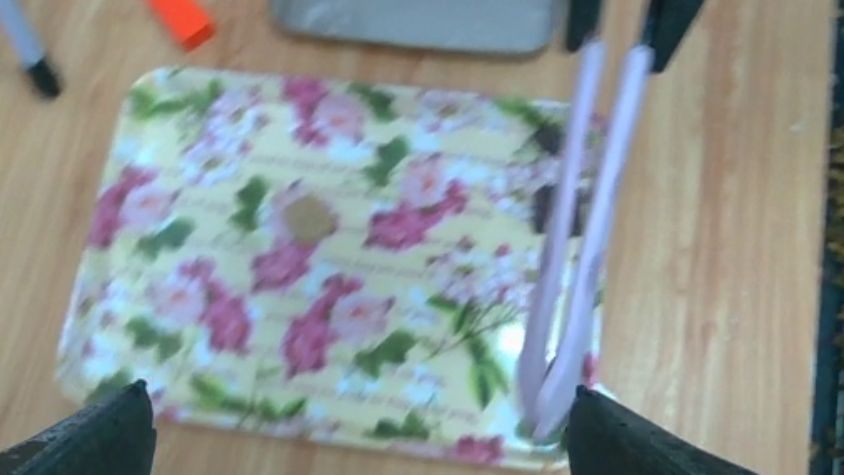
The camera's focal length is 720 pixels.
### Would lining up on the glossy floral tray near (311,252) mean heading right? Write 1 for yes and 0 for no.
0

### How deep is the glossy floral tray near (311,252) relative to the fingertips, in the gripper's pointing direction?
21.5 centimeters

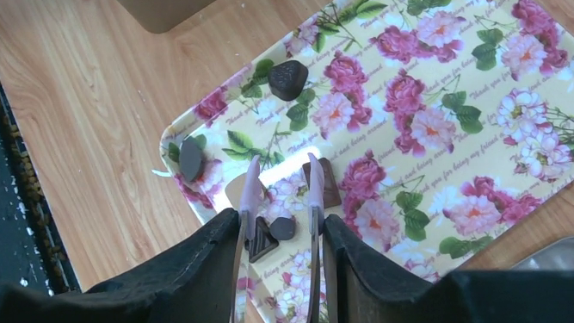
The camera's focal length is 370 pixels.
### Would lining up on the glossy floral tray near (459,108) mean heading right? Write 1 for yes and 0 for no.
1

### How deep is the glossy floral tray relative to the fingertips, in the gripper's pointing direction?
13.3 centimeters

